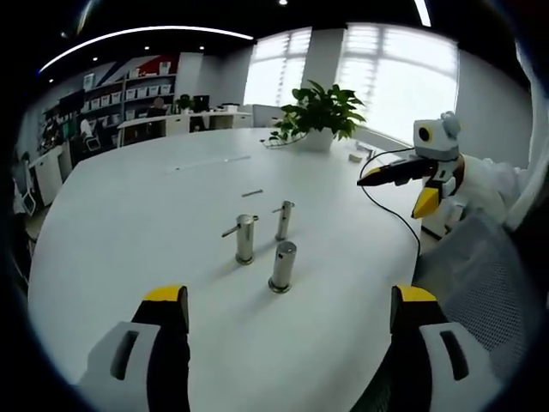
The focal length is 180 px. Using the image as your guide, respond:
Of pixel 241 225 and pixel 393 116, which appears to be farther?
pixel 393 116

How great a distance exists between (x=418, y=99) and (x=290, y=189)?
2.357 metres

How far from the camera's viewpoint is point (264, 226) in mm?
297

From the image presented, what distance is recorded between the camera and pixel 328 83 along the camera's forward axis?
2.184m

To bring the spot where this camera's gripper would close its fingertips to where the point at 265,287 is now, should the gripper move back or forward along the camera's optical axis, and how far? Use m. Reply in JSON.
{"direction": "forward", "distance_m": 0.083}

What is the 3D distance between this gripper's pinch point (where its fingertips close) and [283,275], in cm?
6.8

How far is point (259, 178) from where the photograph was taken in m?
0.456

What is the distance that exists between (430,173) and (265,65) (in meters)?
4.075

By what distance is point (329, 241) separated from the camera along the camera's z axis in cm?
28.9

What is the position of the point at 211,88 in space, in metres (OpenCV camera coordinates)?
(-2.183, -3.520, 4.119)

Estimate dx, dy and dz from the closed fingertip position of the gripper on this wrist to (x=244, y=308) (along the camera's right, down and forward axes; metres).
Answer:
(-0.048, 0.047, 0.054)

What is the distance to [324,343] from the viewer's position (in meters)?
0.145

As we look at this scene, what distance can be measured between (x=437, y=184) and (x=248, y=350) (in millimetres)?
271

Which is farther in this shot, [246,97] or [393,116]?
[246,97]

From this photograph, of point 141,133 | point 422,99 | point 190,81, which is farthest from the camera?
point 190,81

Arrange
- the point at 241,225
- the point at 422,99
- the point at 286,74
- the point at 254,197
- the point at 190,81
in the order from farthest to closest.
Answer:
the point at 190,81 > the point at 286,74 > the point at 422,99 > the point at 254,197 > the point at 241,225

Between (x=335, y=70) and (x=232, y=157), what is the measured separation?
8.300 ft

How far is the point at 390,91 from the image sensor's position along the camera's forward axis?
1.706m

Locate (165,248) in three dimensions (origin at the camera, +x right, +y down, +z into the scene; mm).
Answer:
(-170, 55, 212)

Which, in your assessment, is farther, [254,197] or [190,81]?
[190,81]

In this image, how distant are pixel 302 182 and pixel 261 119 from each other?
137.3 cm

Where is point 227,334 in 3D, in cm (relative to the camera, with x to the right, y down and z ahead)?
(-5.7, 12.1, 14.0)

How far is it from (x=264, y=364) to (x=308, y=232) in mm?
217

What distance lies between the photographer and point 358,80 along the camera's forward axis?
1.920 metres

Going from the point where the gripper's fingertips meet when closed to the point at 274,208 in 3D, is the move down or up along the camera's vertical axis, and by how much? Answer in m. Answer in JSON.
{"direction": "up", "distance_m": 0.061}

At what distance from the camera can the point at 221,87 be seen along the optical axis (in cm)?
403.4

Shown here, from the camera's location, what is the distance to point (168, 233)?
0.778ft
